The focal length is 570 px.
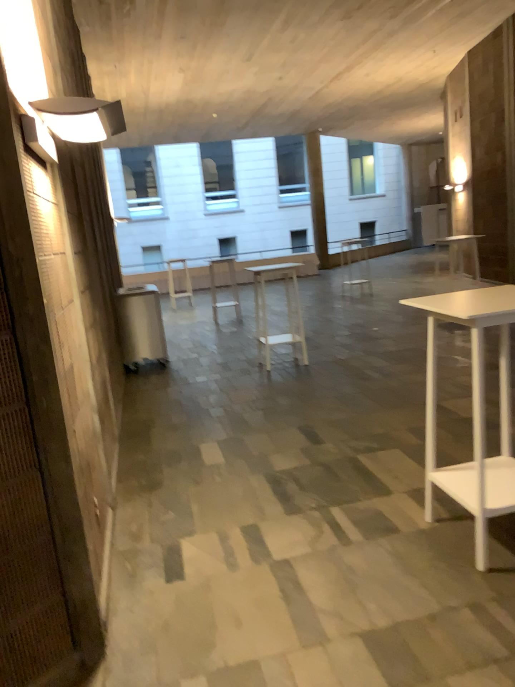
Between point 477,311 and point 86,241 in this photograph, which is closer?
point 477,311

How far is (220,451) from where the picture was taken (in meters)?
4.26

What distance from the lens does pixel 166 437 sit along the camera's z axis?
463 cm

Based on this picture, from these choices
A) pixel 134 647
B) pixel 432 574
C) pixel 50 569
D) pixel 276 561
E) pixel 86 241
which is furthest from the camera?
pixel 86 241

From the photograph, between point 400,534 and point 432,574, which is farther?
point 400,534

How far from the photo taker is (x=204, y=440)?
4508 millimetres

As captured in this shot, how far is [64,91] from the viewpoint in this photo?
3.68m

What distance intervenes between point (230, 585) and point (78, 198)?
287 centimetres

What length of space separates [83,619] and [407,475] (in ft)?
6.82

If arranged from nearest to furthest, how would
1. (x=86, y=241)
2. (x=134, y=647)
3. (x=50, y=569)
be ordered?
(x=50, y=569) < (x=134, y=647) < (x=86, y=241)

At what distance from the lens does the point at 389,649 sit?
2.13m

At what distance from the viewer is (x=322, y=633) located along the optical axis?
7.40 ft

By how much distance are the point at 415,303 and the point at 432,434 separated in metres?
0.86

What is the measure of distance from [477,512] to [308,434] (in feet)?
6.31

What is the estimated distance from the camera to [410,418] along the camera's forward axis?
4422 millimetres

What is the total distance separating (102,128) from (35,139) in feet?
1.65

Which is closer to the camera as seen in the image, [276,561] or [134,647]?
[134,647]

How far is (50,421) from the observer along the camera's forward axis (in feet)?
6.76

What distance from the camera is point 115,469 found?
3.97 metres

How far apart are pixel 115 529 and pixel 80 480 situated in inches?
36.1

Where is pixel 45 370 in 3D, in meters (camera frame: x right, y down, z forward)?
(-0.75, 0.12, 2.02)

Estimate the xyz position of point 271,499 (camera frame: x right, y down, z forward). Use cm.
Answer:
(9, 98, 342)

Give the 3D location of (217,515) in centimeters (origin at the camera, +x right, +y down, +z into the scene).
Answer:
(-23, 104, 329)
